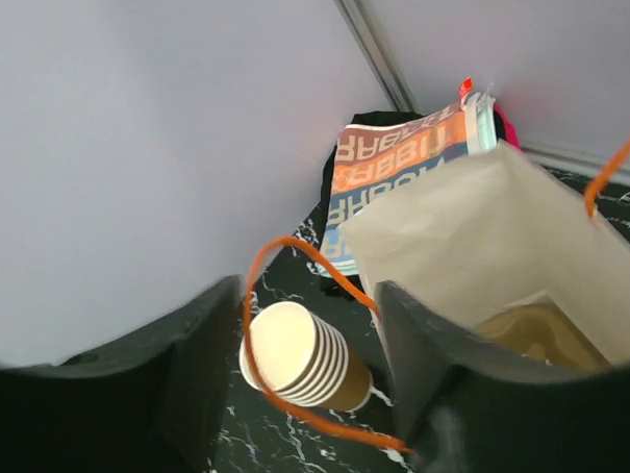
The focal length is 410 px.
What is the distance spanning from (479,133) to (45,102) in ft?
1.62

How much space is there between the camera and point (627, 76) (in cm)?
40.0

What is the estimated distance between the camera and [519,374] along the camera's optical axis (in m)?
0.07

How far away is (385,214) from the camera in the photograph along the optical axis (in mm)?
269

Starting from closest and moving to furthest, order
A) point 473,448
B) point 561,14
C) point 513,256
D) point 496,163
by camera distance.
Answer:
point 473,448 → point 496,163 → point 513,256 → point 561,14

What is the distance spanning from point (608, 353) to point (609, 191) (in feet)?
0.70

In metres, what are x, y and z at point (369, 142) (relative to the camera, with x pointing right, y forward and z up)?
(0.087, 0.656, 0.152)

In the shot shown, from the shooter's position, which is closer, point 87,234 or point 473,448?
point 473,448

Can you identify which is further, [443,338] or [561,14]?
[561,14]

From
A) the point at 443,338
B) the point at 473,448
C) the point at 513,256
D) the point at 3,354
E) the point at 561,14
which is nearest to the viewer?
the point at 473,448

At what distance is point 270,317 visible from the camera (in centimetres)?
41.0

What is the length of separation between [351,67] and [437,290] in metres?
0.44

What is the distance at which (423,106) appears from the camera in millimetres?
676

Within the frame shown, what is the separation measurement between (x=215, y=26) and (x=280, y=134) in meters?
0.17

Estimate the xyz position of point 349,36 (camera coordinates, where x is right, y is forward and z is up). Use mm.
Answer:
(52, 616, 304)

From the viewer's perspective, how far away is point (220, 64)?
516 mm

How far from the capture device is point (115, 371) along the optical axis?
0.203ft

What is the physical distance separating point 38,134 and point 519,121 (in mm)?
587

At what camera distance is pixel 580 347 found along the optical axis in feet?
1.16

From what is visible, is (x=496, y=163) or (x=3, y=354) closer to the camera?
(x=496, y=163)

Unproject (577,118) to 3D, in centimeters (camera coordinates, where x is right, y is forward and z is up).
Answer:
(31.3, 48.1, 14.1)

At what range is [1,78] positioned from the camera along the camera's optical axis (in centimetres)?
39.3

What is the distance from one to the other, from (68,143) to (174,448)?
1.526 feet
